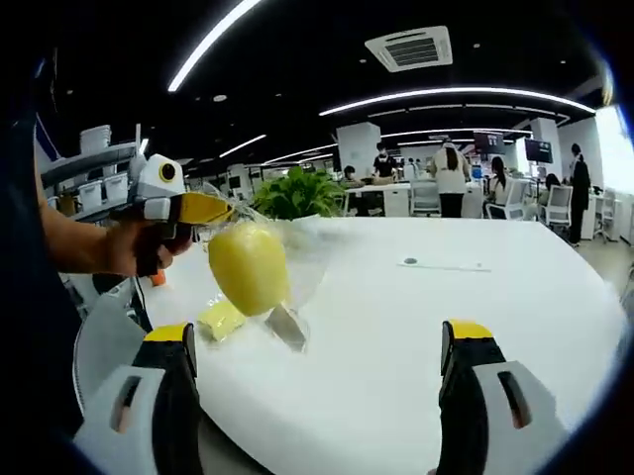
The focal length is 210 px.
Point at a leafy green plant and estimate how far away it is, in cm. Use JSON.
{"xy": [297, 194], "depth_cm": 74.6}
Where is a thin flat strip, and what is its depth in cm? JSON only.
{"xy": [443, 264], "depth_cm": 51.1}
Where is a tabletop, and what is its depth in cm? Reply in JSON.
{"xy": [396, 335], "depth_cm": 30.9}
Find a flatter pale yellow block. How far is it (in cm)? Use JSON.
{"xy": [220, 320], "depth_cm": 35.8}
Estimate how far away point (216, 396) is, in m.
0.214
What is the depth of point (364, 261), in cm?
63.6
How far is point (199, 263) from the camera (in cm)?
84.4
